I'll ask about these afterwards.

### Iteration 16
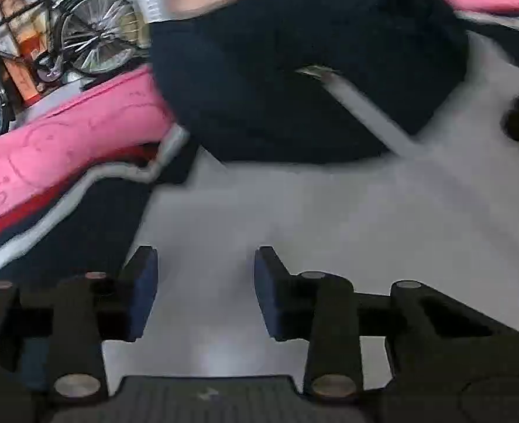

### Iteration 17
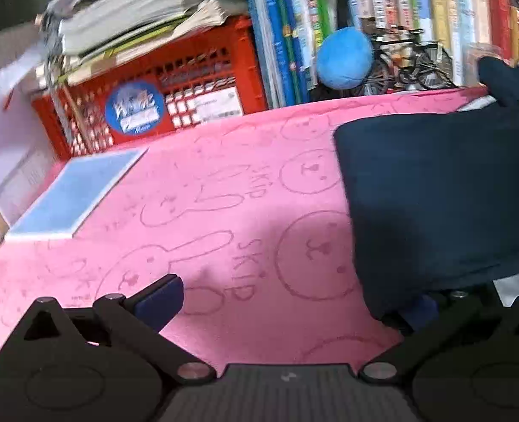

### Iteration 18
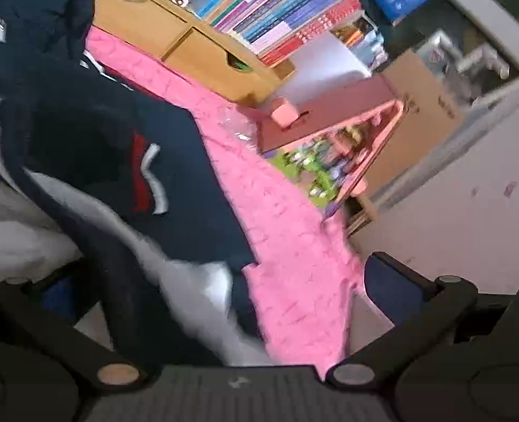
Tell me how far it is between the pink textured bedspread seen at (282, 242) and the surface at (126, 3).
That's roughly 36 centimetres.
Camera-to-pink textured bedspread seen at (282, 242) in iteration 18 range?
52 centimetres from the camera.
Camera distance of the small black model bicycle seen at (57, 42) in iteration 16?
About 27 centimetres.
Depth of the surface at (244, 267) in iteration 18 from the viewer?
38 centimetres.
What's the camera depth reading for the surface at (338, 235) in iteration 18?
Around 69 centimetres.
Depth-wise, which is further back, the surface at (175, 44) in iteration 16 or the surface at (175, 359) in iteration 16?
I'd go with the surface at (175, 44) in iteration 16.
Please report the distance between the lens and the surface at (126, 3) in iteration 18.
Its depth is about 43 centimetres.
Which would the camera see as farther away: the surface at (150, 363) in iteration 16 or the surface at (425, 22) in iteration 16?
The surface at (425, 22) in iteration 16.
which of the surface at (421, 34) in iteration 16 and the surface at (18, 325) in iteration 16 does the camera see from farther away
Looks like the surface at (421, 34) in iteration 16.
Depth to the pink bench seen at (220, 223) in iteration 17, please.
The camera is 23 centimetres from the pink bench seen at (220, 223) in iteration 17.
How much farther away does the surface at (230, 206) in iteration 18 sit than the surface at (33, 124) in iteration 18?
The surface at (230, 206) in iteration 18 sits 18 centimetres further back.
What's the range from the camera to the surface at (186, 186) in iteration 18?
38 centimetres.
